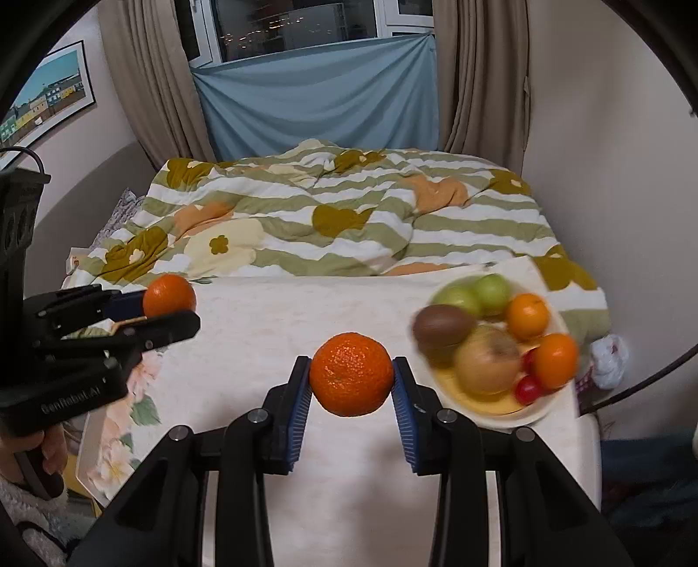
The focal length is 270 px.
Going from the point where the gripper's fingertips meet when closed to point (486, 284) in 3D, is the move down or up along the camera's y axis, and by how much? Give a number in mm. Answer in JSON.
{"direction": "up", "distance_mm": 53}

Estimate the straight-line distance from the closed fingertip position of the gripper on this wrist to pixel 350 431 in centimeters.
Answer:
15.8

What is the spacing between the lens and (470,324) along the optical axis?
0.233m

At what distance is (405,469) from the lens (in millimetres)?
219

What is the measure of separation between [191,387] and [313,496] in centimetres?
20.7

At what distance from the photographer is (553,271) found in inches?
18.08

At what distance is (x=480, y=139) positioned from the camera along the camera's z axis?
1084 mm

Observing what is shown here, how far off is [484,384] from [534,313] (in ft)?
0.375

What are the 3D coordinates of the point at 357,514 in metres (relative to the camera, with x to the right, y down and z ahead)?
(0.007, 0.206, 0.193)

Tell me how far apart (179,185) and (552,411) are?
1.307 metres

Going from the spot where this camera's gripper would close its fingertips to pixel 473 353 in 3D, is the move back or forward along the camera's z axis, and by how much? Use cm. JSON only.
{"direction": "forward", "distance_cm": 9.3}

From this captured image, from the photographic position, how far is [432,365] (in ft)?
0.906

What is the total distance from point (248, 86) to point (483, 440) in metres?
1.653

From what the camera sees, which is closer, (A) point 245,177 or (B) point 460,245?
(B) point 460,245

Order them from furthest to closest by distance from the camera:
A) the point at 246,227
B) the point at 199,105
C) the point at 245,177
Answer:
the point at 199,105 → the point at 245,177 → the point at 246,227

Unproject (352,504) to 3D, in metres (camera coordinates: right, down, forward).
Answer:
(0.003, 0.198, 0.201)

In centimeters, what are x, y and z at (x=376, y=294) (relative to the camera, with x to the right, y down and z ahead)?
(3.6, -0.5, 36.0)

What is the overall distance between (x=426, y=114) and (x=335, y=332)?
1.381m

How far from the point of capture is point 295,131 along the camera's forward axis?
1.268m

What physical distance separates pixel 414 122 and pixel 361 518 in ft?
5.146

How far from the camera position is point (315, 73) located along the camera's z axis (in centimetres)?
100.6

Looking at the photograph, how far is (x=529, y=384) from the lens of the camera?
0.732 ft

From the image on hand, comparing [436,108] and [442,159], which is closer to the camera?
[442,159]

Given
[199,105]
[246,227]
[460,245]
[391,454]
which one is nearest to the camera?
[391,454]

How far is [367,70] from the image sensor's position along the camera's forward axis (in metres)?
0.986

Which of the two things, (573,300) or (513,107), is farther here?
(513,107)

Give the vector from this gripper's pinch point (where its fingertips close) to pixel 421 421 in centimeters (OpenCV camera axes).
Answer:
(2.2, 0.3, -5.1)
